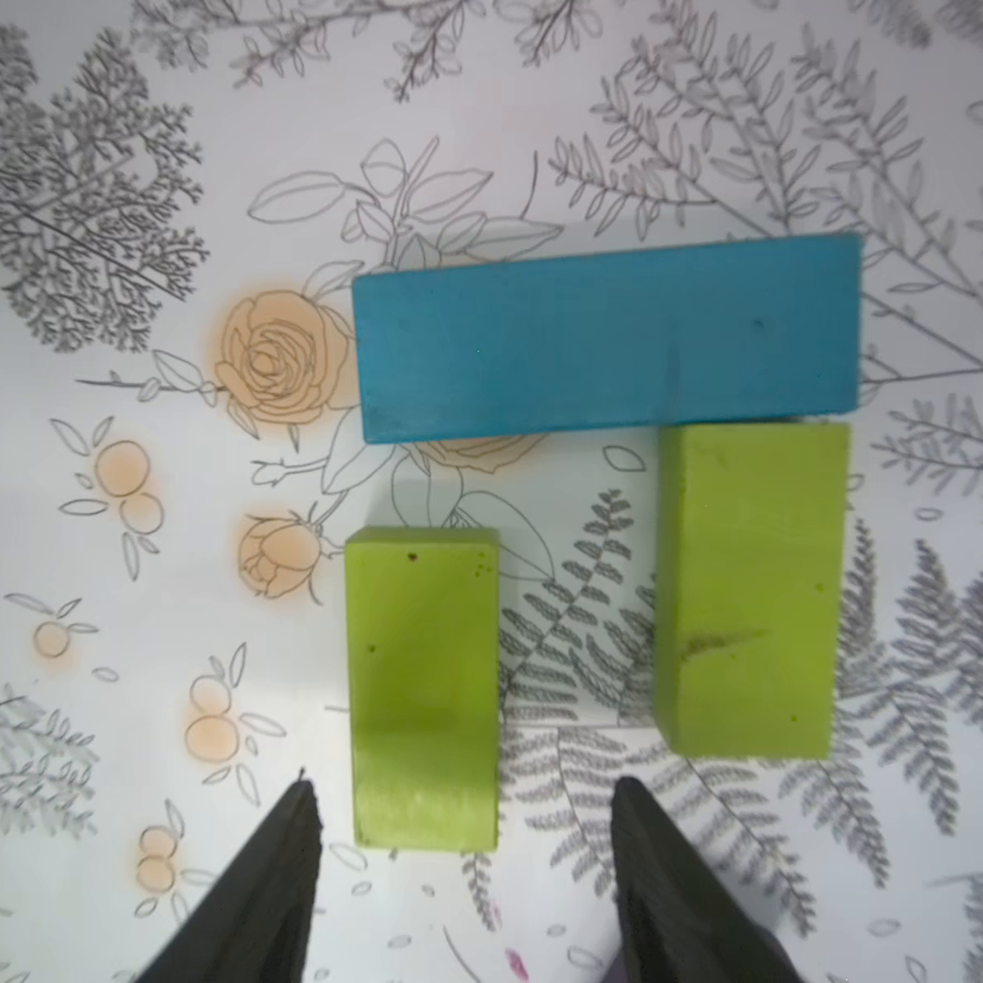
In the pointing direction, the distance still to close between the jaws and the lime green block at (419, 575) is 2.4 centimetres.
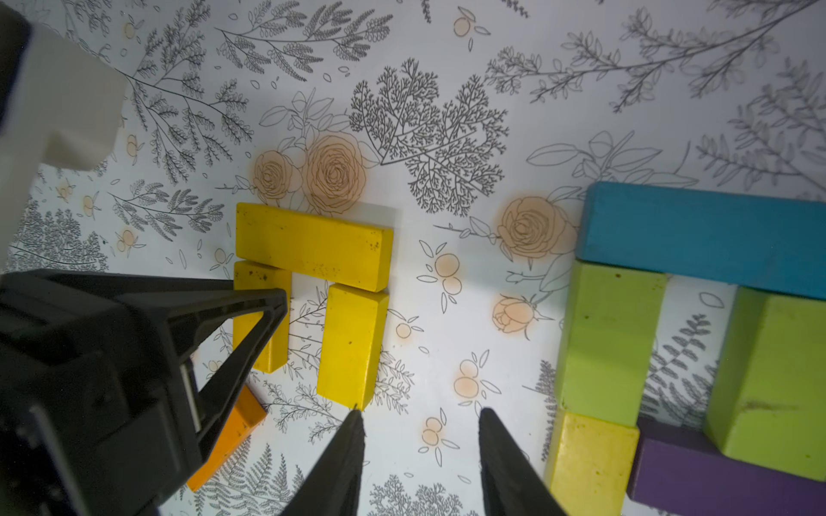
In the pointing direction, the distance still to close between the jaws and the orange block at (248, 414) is 6.2 centimetres.
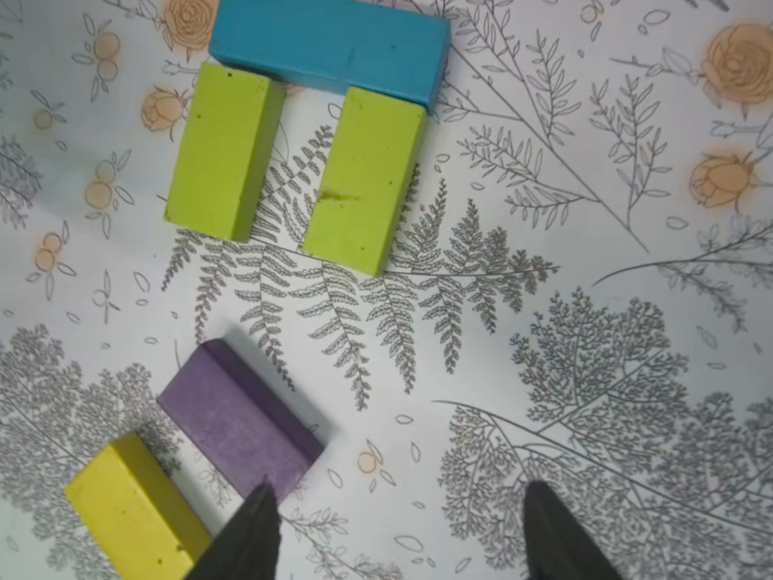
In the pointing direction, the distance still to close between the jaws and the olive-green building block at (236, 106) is 11.2 centimetres.
